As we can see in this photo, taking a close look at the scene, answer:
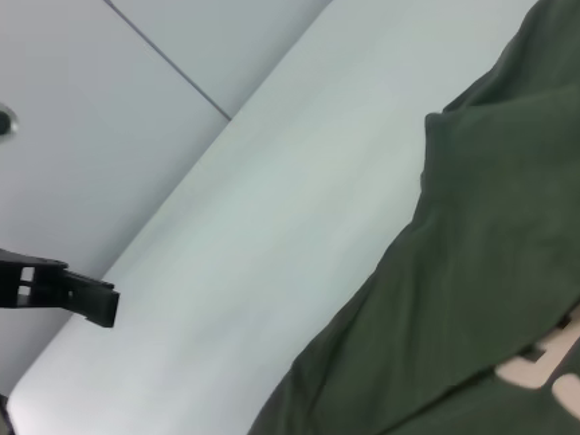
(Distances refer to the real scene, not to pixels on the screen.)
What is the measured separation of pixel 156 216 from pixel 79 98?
155 millimetres

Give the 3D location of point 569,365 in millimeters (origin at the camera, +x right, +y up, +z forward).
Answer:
(125, -66, 375)

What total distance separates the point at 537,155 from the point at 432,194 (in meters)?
0.07

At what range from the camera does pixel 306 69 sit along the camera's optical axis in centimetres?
86.6

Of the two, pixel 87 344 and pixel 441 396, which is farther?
pixel 87 344

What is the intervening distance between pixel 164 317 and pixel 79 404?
0.11m

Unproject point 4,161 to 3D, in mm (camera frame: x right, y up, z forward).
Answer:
(-306, 60, 860)

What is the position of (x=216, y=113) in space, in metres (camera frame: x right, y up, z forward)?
(-0.086, 0.123, 0.951)

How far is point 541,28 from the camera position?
0.56 metres

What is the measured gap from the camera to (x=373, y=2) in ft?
2.80

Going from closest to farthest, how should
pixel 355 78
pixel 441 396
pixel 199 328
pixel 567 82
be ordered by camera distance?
pixel 441 396 < pixel 567 82 < pixel 199 328 < pixel 355 78

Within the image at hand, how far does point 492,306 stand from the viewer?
1.405 feet

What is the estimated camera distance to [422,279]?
18.83 inches

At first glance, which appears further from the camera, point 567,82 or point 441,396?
point 567,82

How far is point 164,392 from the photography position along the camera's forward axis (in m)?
0.63

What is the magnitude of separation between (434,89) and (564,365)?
30.9 cm

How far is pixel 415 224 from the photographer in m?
0.51

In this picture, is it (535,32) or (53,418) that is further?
(53,418)

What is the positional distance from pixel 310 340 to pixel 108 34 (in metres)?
0.49

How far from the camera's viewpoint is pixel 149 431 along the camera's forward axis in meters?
0.61

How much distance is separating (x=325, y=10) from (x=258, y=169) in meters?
0.27

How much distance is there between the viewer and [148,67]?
0.91 meters

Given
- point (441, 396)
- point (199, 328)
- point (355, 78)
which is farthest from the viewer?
point (355, 78)
